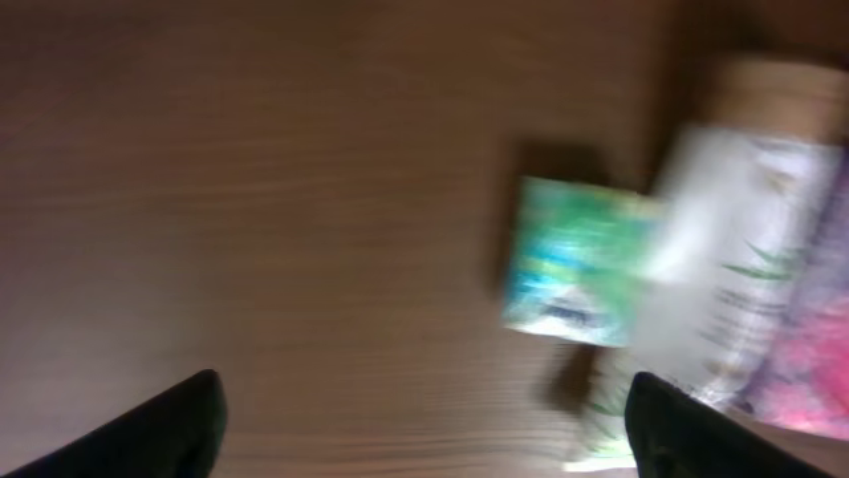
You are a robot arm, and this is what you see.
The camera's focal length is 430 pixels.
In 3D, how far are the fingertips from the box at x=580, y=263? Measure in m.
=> 0.132 m.
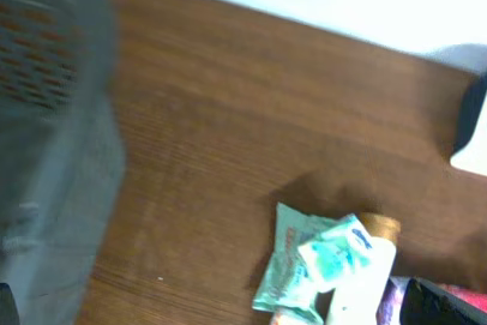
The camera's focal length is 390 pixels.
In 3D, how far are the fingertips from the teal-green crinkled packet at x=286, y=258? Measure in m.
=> 0.368 m.
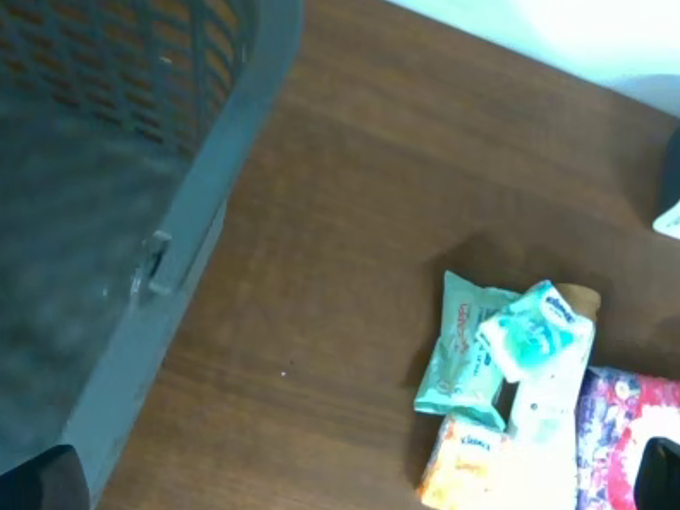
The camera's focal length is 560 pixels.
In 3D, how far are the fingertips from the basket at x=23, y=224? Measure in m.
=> 0.436 m.
